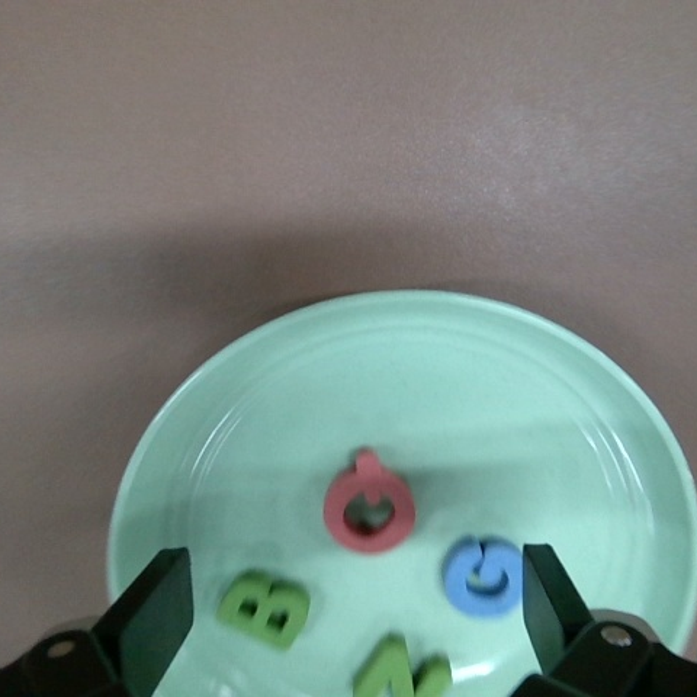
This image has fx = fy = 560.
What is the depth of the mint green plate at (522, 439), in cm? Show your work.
True size ≈ 19.0 cm
Edge pixels: (119, 494), (694, 494)
Size in the image = 694 − 119 = 575 px
Depth = focal length × true size / size in the image = 560 × 19.0 / 575 = 18.5 cm
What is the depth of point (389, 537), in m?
0.200
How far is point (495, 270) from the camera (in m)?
0.191
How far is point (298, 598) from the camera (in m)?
0.206
